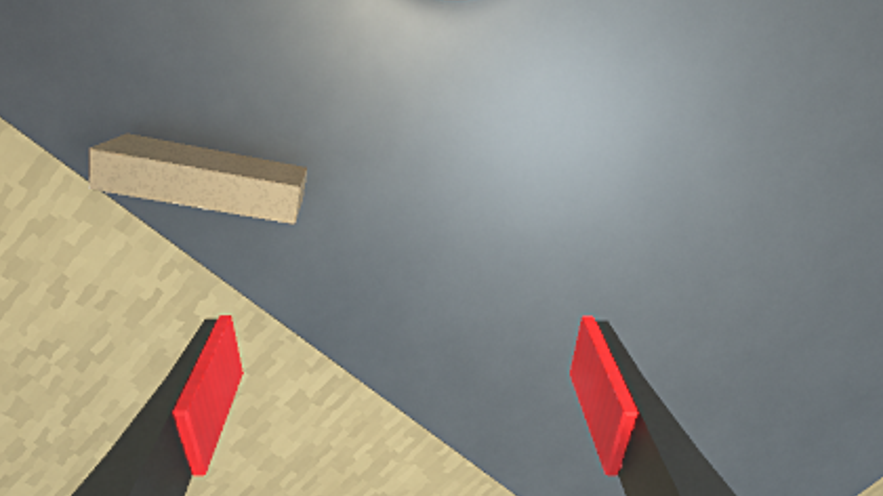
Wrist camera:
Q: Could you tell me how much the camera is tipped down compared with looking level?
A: about 68 degrees
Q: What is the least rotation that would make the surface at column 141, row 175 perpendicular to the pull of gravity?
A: about 0 degrees
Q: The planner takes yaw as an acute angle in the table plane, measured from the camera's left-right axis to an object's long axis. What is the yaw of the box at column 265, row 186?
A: about 13 degrees
